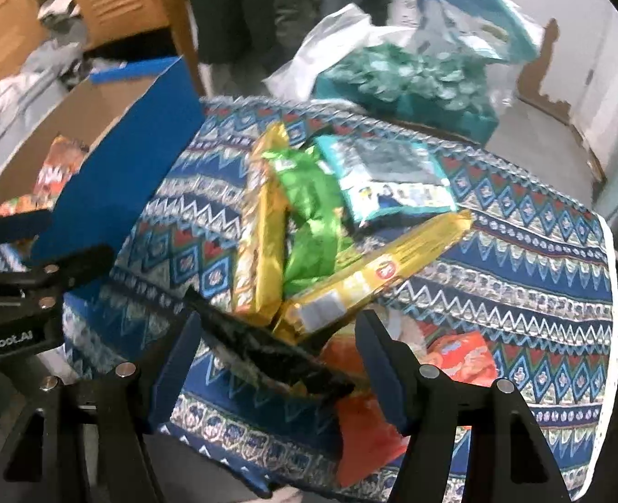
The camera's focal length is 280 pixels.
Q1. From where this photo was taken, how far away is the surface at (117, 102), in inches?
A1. 14 inches

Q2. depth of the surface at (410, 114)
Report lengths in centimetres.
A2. 43 centimetres

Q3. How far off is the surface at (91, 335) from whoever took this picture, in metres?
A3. 0.21 metres

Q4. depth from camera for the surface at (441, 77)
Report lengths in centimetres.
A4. 35 centimetres

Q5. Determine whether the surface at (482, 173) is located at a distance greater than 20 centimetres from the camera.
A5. Yes

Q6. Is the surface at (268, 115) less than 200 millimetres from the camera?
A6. No

